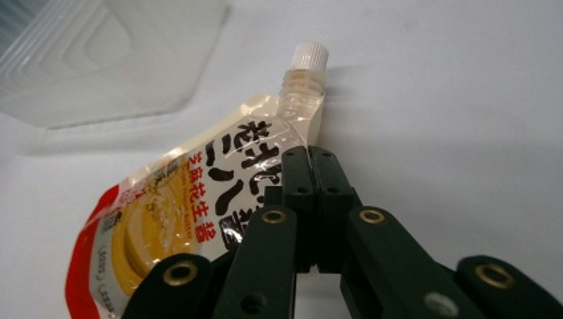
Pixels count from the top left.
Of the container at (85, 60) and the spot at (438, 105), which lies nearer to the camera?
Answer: spot at (438, 105)
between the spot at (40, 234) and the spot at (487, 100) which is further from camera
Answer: spot at (40, 234)
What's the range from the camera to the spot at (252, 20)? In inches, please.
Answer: 8.9
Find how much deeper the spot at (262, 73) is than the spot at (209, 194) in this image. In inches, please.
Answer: 3.1
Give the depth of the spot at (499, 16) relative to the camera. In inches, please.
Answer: 5.3
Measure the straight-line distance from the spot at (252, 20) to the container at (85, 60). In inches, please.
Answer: 4.8
